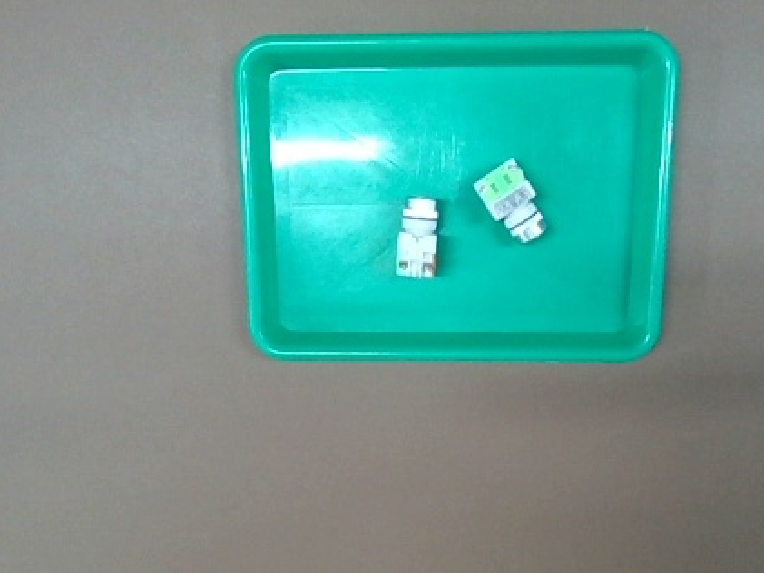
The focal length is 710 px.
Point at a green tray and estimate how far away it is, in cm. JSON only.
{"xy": [360, 271], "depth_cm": 59.5}
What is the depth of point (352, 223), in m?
0.586
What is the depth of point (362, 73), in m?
0.557
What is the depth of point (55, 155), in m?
0.581
